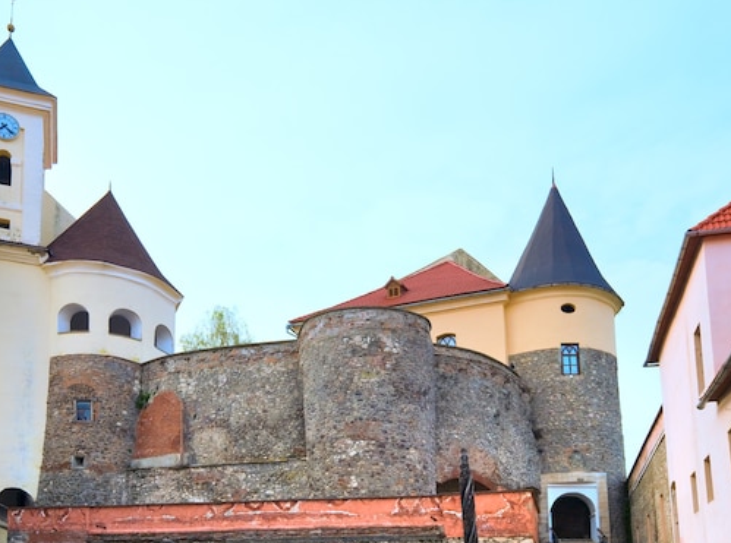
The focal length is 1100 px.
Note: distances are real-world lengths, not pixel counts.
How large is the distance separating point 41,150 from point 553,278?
17902mm

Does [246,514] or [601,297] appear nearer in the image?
[246,514]

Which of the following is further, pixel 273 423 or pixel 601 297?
pixel 601 297

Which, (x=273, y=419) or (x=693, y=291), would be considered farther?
(x=273, y=419)

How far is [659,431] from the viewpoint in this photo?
28720 mm

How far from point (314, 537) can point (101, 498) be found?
10.6 m

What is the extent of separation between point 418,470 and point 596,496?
9.08 m

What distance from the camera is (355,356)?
2975cm

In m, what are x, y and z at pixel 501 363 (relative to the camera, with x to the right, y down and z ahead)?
(4.34, 2.95, 35.18)

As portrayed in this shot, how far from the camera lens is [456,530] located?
23574mm

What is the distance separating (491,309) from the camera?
3765cm

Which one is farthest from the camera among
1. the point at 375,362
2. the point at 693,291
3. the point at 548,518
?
the point at 548,518

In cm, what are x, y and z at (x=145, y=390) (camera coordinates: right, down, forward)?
(-689, 372, 3419)

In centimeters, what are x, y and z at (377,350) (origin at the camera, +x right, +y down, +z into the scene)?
(32, 214, 2974)

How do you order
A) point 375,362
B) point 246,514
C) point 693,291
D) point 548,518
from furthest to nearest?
point 548,518 > point 375,362 > point 246,514 > point 693,291

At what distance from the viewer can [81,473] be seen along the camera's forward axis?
3256 centimetres

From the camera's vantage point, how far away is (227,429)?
32.1 m

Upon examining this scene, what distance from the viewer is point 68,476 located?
106ft

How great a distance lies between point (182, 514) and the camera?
998 inches

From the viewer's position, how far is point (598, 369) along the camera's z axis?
121ft

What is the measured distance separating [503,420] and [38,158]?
58.1ft

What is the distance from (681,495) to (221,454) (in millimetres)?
13394

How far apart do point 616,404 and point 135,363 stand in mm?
15912
